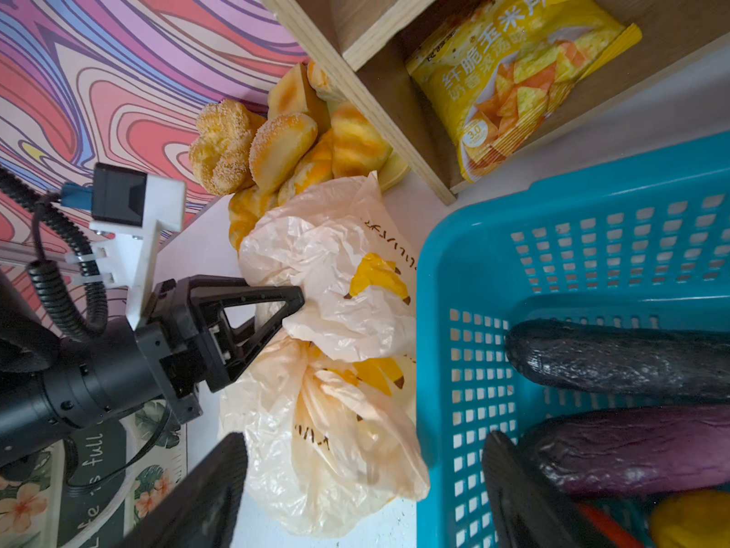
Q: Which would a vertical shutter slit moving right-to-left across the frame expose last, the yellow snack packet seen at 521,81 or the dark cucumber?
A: the yellow snack packet
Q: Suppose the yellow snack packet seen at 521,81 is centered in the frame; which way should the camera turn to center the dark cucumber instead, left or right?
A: right
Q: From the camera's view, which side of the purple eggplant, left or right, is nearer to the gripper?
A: left
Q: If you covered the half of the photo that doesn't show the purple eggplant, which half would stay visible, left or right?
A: right
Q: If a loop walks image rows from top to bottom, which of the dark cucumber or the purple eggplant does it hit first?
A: the dark cucumber
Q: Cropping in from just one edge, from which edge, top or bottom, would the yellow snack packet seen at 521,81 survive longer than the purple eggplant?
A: bottom
